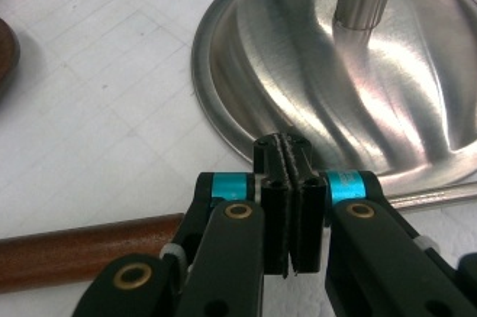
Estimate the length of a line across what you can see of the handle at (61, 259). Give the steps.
Actual size ~ 1.7 cm
Edges: (57, 232), (65, 282)
Apparent size = sqrt((65 - 57)**2 + (282 - 232)**2) = 51 px
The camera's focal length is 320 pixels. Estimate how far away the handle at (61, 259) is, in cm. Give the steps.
Distance = focal length * actual size / apparent size = 320 * 1.7 / 51 = 10.7 cm
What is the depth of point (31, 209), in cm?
12.5
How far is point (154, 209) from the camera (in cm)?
12.1
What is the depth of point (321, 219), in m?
0.077
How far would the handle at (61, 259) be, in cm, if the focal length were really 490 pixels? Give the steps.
Distance = focal length * actual size / apparent size = 490 * 1.7 / 51 = 16.3 cm
